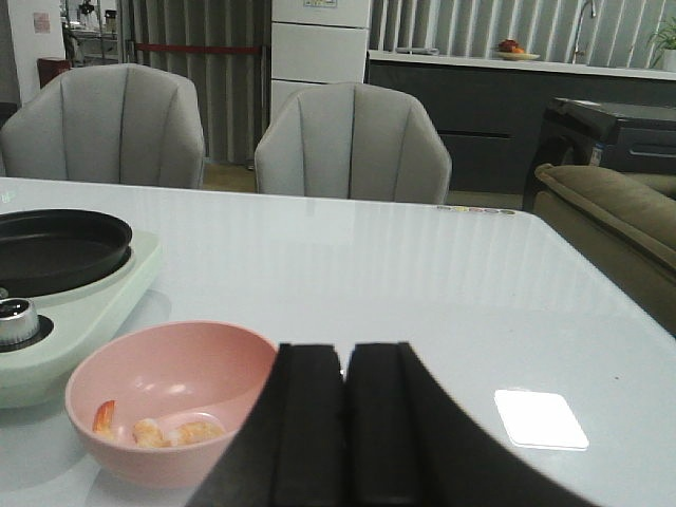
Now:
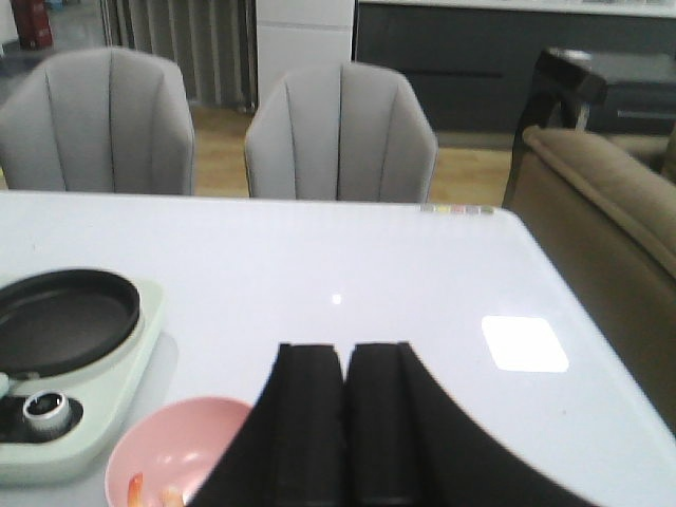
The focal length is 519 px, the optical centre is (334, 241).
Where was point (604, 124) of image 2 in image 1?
[618, 164]
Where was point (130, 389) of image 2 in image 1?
[110, 316]
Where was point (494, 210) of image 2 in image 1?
[514, 211]
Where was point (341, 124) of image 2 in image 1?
[353, 143]
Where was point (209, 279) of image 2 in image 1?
[210, 249]
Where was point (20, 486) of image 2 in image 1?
out of view
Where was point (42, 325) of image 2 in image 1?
[20, 259]
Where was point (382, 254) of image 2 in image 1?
[397, 238]
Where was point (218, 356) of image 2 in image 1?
[213, 312]
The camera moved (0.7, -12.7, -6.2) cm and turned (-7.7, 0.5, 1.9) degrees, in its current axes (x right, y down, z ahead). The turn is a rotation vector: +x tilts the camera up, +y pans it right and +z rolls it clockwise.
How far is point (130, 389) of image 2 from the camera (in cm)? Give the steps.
In image 1: (110, 316)
Lens distortion: small
Corrected for the turn = (110, 316) rotated by (7.7, -0.5, -1.9) degrees = (109, 253)
Disparity in y = 253 - 389 = -136 px
Pixels from centre = 253 - 241 = 12 px
Depth = (focal length * move down - pixels from centre * move ahead) / disparity = (519 * (-12.7) - 12 * (-6.2)) / (-136) = (-6591.3 - (-74.4)) / (-136) = -6516.9 / (-136) = 47.9 cm
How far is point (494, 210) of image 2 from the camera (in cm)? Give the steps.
In image 1: (514, 211)
Lens distortion: small
Corrected for the turn = (514, 211) rotated by (7.7, -0.5, -1.9) degrees = (510, 134)
Disparity in y = 134 - 210 = -76 px
Pixels from centre = 134 - 241 = -107 px
Depth = (focal length * move down - pixels from centre * move ahead) / disparity = (519 * (-12.7) - (-107) * (-6.2)) / (-76) = (-6591.3 - 663.4) / (-76) = -7254.7 / (-76) = 95.5 cm
